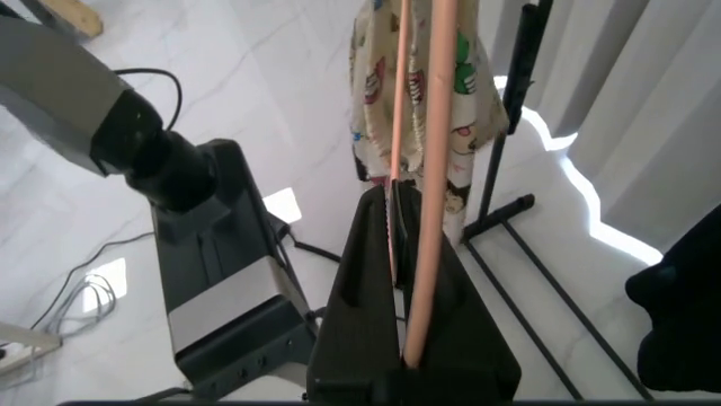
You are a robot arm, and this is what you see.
[request] Give the range difference of the point at [193, 109] relative to the point at [76, 234]. No need to be exact. Don't use digits.
[reply] Twenty-nine centimetres
[request] Need depth of the point at [161, 352] from the camera. No need to be exact. Don't use digits.
[reply] One hundred nine centimetres
[request] camera to the point at [186, 209] distance pls
No need to be exact. Don't use digits.
[reply] Forty-six centimetres
[request] Compute the norm of the vector from the point at [541, 126] to the point at [106, 281]. No need to be exact. Don't use digits.
[reply] One hundred sixty-three centimetres
[request] I'd like the distance from the camera to the point at [106, 281]. No need to be exact. Don't use digits.
[reply] One hundred twenty-eight centimetres
